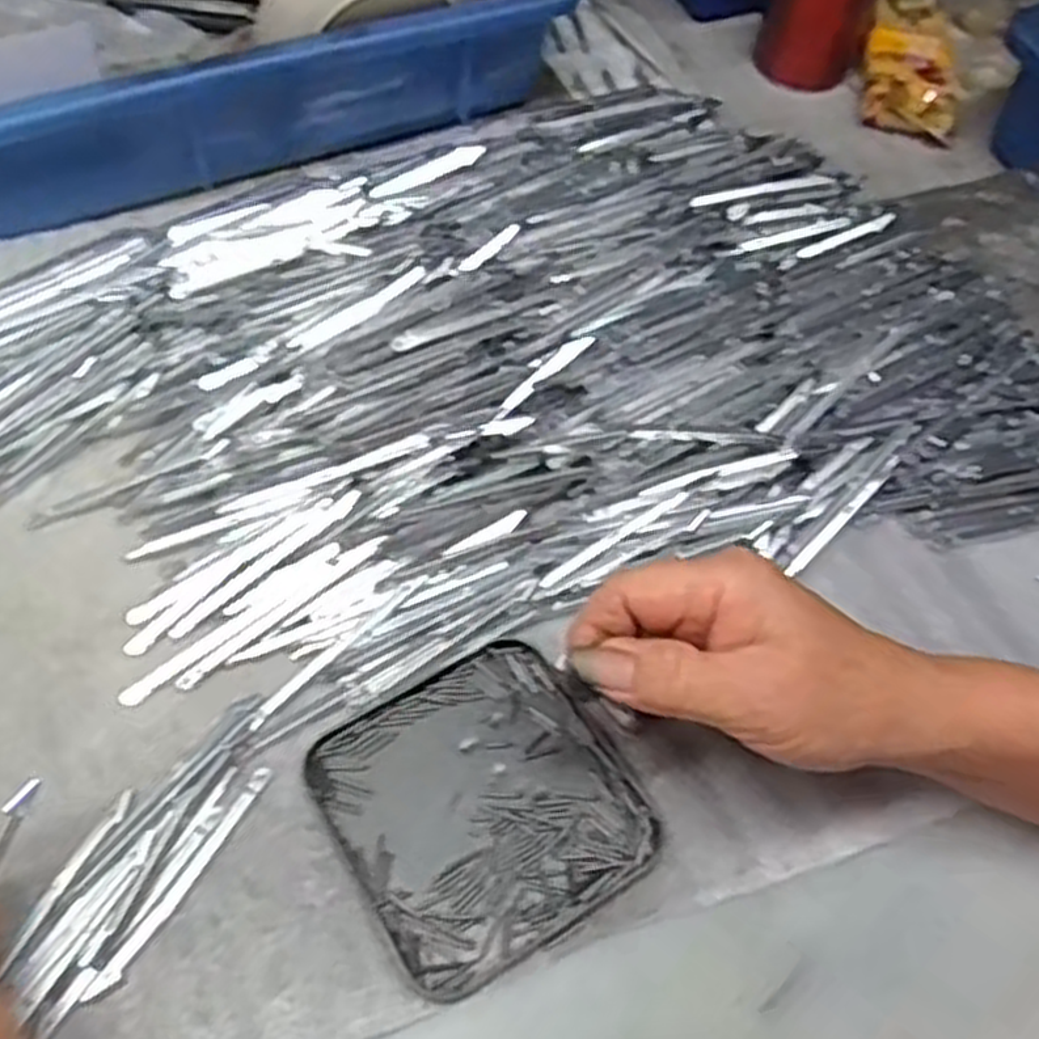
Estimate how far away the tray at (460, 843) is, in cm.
36.5
